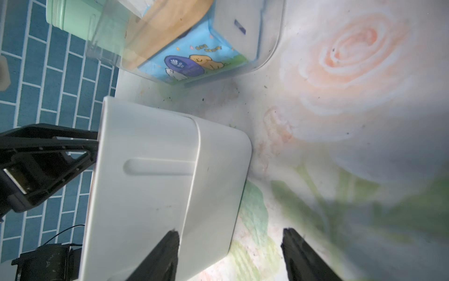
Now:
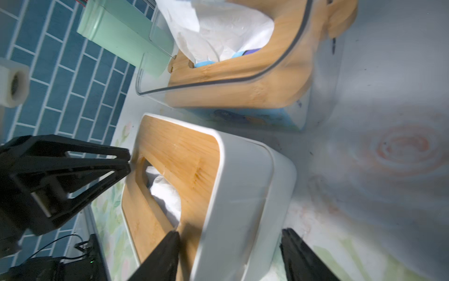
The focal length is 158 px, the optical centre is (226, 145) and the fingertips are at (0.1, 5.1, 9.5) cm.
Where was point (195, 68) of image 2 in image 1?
[140, 20]
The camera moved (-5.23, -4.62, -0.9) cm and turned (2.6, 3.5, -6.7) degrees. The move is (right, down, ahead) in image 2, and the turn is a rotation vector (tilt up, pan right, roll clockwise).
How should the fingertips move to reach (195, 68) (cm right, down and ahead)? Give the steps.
Match in image 1: (140, 20)
Lens distortion: small
Without the rotation = (140, 20) rotated by (-2.6, -3.5, 6.7) degrees = (145, 18)
Disparity in x = 145 - 195 = -50 px
Pixels from centre = 145 - 226 = -81 px
Depth = (focal length * move right - pixels from centre * move ahead) / disparity = (158 * (-5.23) - (-81) * (-0.9)) / (-50) = (-826.34 - 72.9) / (-50) = -899.24 / (-50) = 18.0 cm
Right of the camera: about -3.5 cm
Down from the camera: about -8.2 cm
Offset = (right, down, depth) - fingertips = (-3.5, -8.2, 18.0) - (0.1, 5.1, 9.5) = (-3.6, -13.3, 8.5) cm
Between the fingers? no
